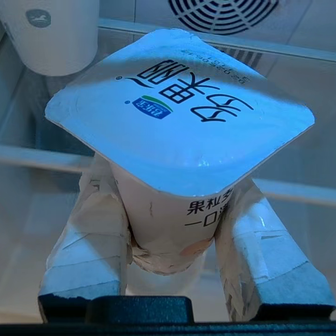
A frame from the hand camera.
The depth of the surface at [334, 153] is 12 inches.
Along the camera's viewing axis, the surface at [294, 151] is 15 inches out.
Taking the surface at [58, 161] as the reference, the surface at [297, 153] is farther away by 8 inches.
The z-distance from the camera to the surface at [24, 220] is 11 inches.
Relative to the camera, the surface at [330, 86] sits at a depth of 10 inches.
The surface at [10, 308] appears at a camera distance of 10 inches.
